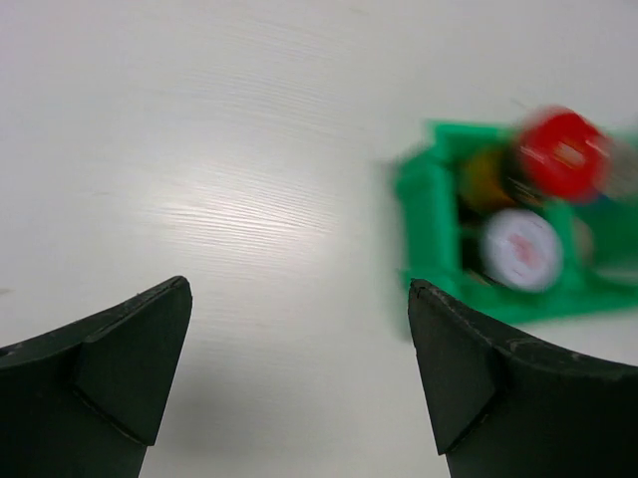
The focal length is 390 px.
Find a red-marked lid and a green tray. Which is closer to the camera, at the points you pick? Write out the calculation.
Red-marked lid: pixel (561, 146), depth ≈ 26.9 cm
Green tray: pixel (424, 184), depth ≈ 31.7 cm
Comparison: 26.9 < 31.7
Closer to the camera: red-marked lid
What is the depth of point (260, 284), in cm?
34.4
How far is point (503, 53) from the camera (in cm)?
44.6
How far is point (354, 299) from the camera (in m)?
0.364
